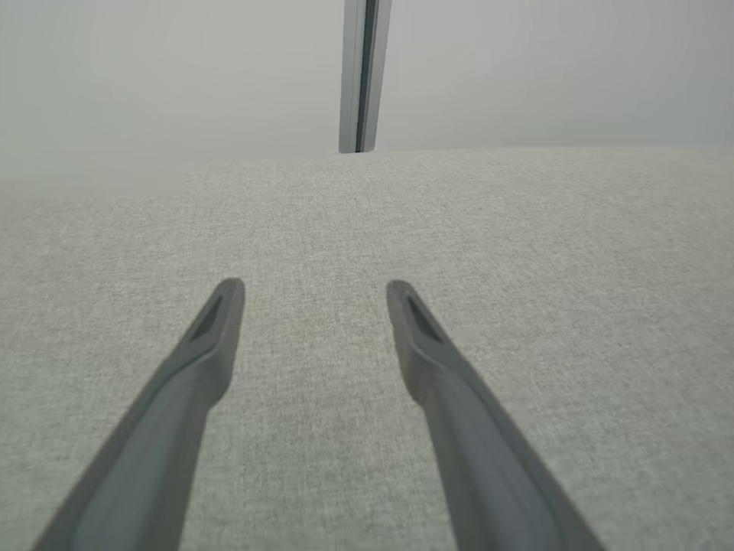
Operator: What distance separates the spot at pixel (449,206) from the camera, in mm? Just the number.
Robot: 267
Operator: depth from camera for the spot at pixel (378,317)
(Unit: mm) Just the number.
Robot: 184
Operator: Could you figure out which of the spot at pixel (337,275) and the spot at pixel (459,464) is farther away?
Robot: spot at pixel (337,275)
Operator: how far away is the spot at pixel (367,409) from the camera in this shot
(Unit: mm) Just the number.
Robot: 149
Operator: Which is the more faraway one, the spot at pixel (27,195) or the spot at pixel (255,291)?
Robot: spot at pixel (27,195)
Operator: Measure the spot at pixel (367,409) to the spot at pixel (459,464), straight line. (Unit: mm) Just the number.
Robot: 88
